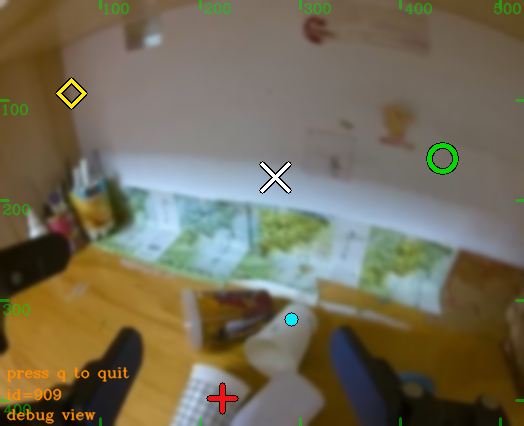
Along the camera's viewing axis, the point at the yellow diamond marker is 51cm out.
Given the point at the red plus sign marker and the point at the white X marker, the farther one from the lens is the point at the white X marker.
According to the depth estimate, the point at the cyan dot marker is 34cm from the camera.
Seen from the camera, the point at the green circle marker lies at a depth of 35cm.
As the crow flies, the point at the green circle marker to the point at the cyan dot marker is 30cm.
